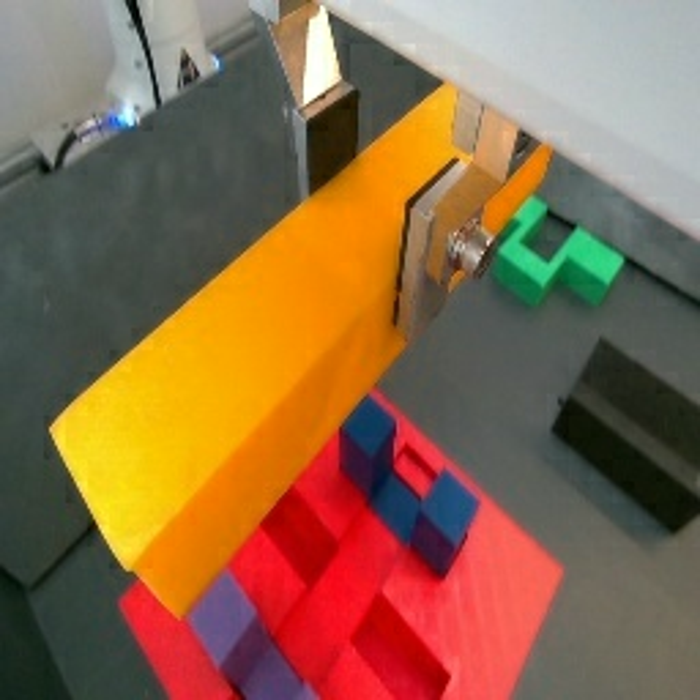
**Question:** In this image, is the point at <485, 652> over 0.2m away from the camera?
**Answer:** Yes

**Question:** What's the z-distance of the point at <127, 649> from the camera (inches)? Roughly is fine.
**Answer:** Roughly 13in.

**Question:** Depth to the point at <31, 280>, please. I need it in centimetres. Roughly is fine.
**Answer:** Estimated at 36cm.

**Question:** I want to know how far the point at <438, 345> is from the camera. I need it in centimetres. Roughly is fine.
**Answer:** Maybe 48cm.

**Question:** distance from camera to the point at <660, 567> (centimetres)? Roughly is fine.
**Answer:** Approximately 36cm.

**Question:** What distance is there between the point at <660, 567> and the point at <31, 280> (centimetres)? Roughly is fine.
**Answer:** Looks like 57cm.

